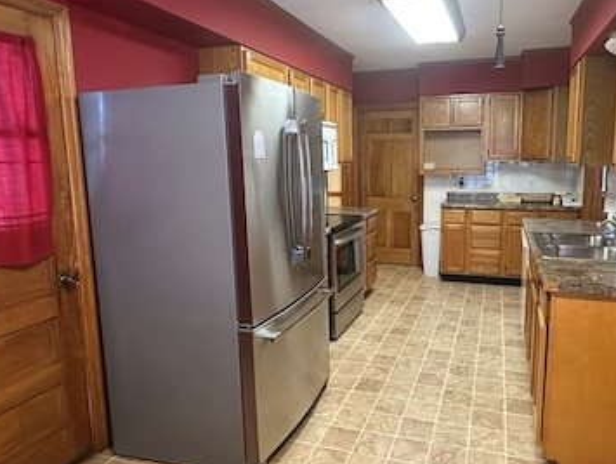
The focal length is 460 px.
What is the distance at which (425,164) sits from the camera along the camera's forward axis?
5.50 m

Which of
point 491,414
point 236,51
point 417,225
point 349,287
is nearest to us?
point 491,414

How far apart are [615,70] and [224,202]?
3.05 metres

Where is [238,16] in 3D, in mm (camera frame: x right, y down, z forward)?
(-417, -1369, 2927)

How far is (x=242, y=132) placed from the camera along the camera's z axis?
1.94 metres

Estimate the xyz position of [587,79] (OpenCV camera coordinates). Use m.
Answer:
(2.11, -1.15, 3.15)

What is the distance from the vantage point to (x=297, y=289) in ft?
7.88

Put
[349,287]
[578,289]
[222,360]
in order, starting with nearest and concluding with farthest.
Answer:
[578,289]
[222,360]
[349,287]

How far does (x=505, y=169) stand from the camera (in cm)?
529

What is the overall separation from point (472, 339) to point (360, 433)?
1.52 meters

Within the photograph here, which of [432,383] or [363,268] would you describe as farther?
[363,268]

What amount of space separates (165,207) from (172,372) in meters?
0.78

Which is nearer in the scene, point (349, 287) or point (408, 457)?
point (408, 457)

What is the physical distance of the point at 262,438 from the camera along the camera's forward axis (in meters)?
2.18

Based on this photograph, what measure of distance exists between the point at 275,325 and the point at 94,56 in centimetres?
159

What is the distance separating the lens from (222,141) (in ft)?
6.43

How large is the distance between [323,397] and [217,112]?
1.85 metres

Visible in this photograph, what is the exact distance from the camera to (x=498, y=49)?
2.21 meters

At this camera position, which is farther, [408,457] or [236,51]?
[236,51]

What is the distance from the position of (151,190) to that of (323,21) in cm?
235

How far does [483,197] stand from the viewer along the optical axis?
17.4 feet

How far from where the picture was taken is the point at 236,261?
2.04 m

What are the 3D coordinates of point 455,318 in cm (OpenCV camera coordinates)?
(136, 78, 402)
